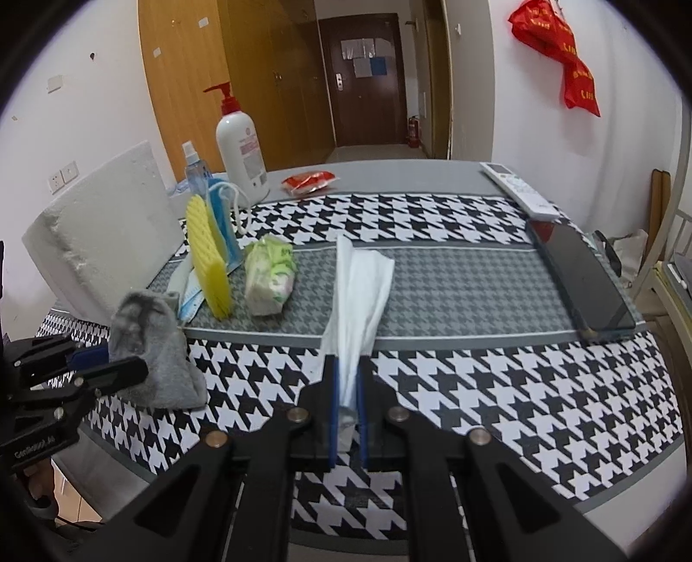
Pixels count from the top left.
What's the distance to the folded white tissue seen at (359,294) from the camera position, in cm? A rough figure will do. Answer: approx. 15 cm
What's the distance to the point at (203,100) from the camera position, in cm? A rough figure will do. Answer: approx. 100 cm
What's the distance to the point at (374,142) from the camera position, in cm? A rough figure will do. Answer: approx. 334 cm
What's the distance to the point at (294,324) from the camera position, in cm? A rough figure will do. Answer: approx. 19 cm
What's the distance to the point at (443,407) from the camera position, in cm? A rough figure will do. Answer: approx. 13 cm
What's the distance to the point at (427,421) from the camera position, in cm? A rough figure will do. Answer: approx. 8 cm
